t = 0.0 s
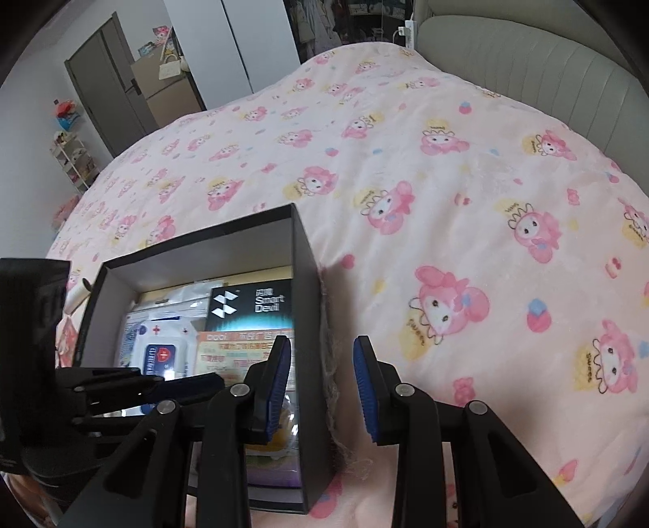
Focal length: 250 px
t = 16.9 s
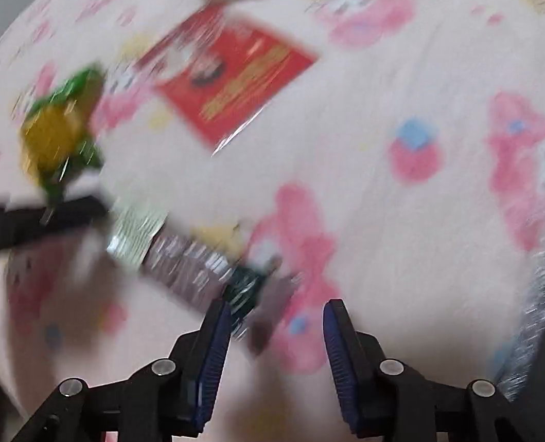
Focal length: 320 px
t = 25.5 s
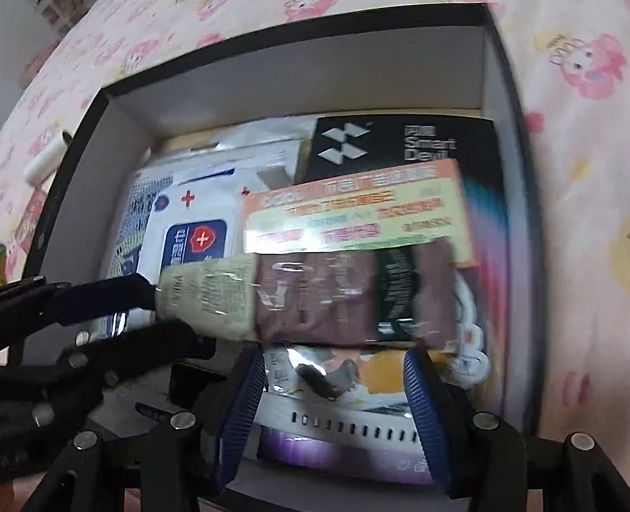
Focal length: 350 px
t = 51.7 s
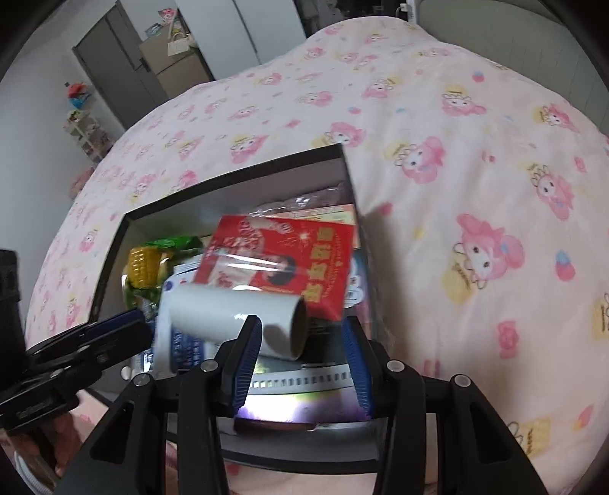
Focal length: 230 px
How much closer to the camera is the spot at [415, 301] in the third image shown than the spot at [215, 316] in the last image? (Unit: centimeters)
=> 2.1cm
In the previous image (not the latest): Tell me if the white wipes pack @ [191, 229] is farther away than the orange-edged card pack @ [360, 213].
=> yep
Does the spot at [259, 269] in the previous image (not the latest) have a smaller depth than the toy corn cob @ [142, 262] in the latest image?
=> yep
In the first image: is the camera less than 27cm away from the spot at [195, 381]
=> yep
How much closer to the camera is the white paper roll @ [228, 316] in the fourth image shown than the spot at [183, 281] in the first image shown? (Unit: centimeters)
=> 15.4cm
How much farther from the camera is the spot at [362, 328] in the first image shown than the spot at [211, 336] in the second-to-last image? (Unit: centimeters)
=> 9.4cm
